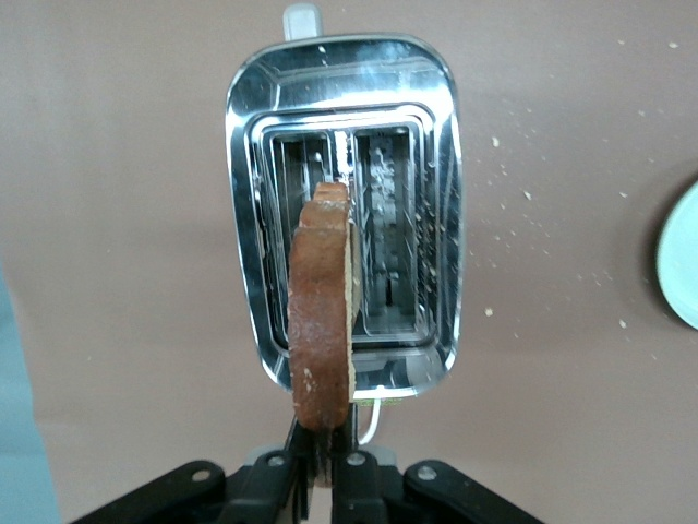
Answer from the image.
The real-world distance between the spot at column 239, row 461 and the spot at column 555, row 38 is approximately 606 millimeters.
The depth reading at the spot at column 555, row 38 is 400 millimeters.
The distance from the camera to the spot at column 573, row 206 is 441 millimeters.
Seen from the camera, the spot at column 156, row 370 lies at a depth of 524 millimeters.
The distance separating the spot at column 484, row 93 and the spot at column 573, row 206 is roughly 150 millimeters.
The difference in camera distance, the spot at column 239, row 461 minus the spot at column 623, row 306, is 88 millimeters.
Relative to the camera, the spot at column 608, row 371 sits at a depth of 490 millimeters.
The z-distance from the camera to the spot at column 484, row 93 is 417 millimeters.
